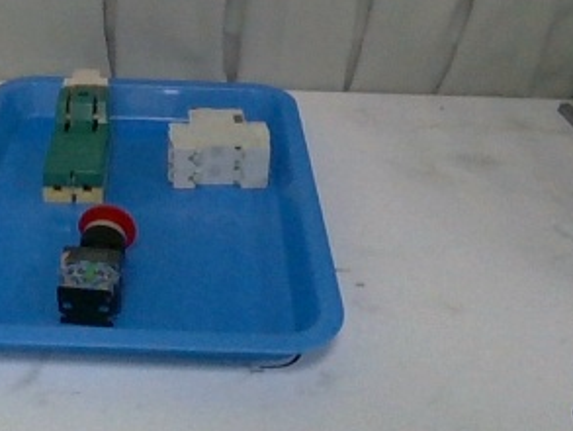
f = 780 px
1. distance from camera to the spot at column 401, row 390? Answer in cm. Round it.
45 cm
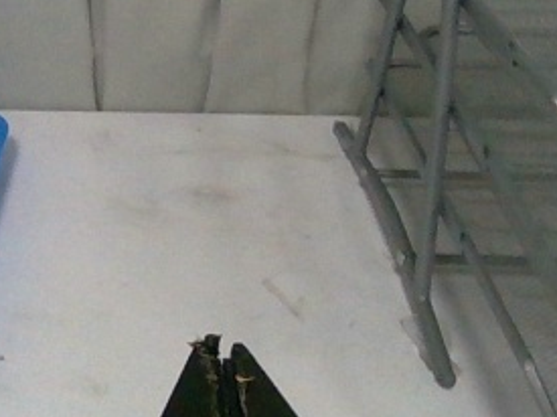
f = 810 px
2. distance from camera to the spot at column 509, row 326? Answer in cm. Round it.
42 cm
